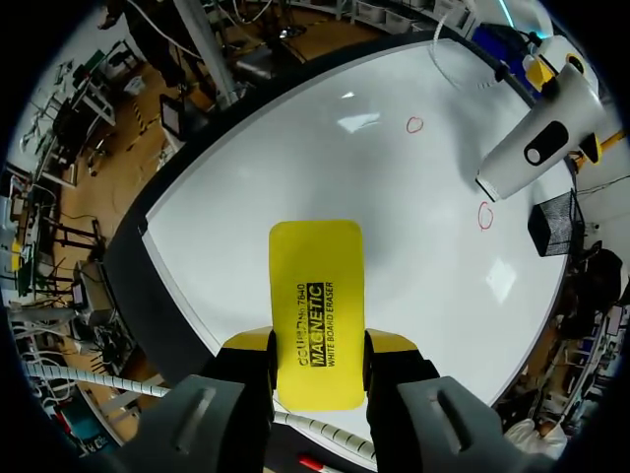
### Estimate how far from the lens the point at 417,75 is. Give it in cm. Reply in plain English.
Estimated at 24.8 cm.

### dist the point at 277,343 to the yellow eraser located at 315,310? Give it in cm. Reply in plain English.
2.5 cm

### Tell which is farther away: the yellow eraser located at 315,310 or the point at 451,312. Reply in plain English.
The point at 451,312 is further.

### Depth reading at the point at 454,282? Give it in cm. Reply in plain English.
20.2 cm or so.

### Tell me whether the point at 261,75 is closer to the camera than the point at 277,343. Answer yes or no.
no

